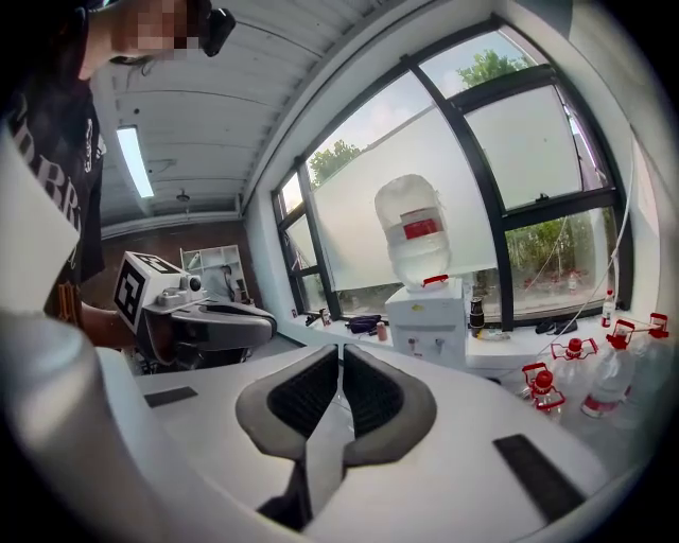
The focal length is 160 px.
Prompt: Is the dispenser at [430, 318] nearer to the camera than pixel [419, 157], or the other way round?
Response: The dispenser at [430, 318]

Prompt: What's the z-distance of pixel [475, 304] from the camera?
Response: 0.80 m

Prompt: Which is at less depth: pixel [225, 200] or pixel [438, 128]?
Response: Pixel [438, 128]

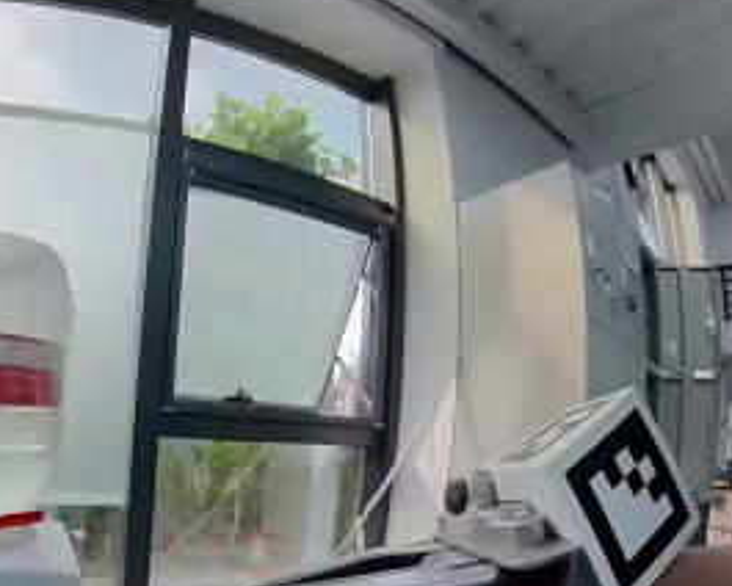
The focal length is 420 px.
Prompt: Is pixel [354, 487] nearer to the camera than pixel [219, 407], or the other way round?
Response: Pixel [219, 407]

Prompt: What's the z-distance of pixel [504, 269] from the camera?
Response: 1.44 m

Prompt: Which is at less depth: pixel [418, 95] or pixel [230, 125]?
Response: Pixel [230, 125]

